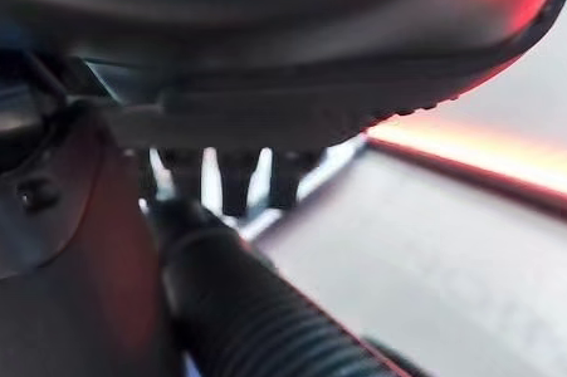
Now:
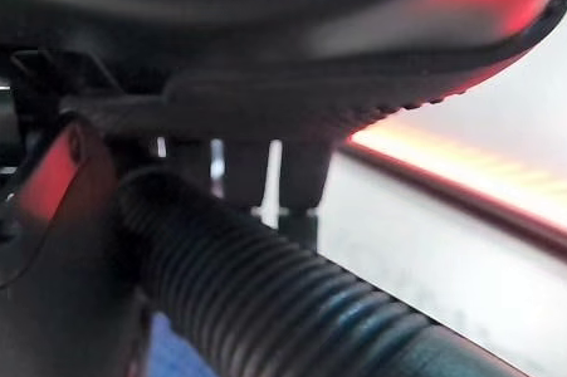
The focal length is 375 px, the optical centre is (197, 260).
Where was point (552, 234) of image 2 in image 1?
out of view
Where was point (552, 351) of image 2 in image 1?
out of view
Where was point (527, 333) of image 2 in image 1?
out of view
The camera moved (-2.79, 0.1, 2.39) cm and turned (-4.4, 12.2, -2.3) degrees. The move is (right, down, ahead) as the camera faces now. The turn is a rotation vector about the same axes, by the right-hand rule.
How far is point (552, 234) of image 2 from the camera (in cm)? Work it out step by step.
Match in image 1: out of view, so can't triangulate
Estimated depth ≈ 59.6 cm
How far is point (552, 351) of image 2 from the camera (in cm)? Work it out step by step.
Match in image 1: out of view, so can't triangulate
Estimated depth ≈ 52.0 cm
